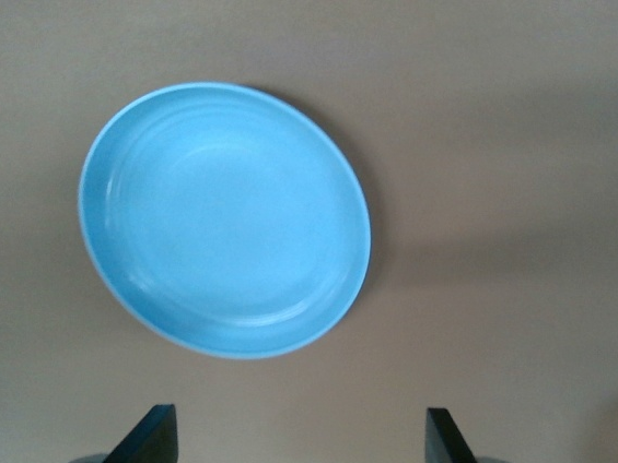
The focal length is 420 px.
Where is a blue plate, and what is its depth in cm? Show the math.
Position in the image: (224, 217)
Opposite edges: (89, 152), (359, 286)
Size in the image = √((359 - 89)² + (286 - 152)²) = 301 px
Physical size ≈ 19.9 cm
Depth = focal length · physical size / size in the image = 420 · 19.9 / 301 = 27.8 cm
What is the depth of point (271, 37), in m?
0.25
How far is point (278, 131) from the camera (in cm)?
26.9
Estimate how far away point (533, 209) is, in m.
0.29
